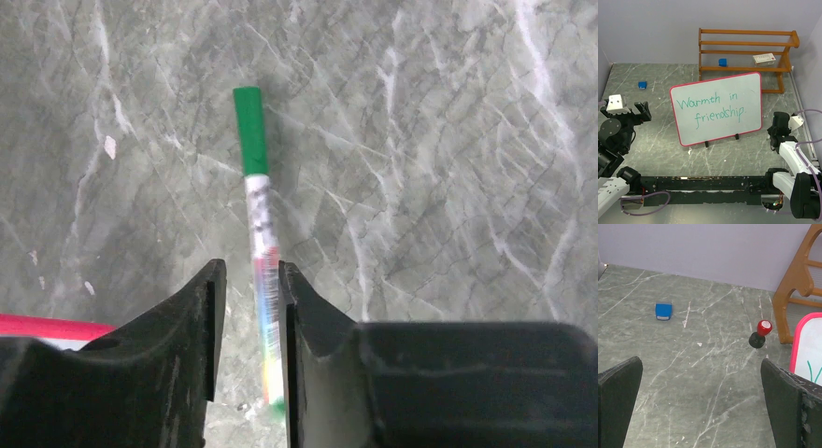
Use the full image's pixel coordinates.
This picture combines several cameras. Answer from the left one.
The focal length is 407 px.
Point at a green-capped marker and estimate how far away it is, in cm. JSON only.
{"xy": [257, 215], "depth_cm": 17.6}
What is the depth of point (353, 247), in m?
0.18
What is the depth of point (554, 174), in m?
0.15
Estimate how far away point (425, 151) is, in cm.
16.7
